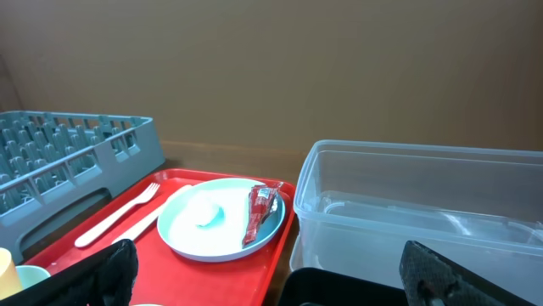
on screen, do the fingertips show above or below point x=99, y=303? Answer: above
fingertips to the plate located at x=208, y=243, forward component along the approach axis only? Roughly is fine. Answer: approx. 21 centimeters
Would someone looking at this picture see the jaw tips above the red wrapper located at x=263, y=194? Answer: no
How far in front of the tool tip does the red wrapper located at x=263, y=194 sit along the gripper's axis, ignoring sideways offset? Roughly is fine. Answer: approx. 29 centimeters
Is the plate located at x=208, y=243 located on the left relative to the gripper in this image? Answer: yes
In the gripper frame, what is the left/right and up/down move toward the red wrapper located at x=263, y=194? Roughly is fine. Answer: left: 1 centimeter, down: 17 centimeters
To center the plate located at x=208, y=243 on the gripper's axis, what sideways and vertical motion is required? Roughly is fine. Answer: left: 8 centimeters; down: 19 centimeters
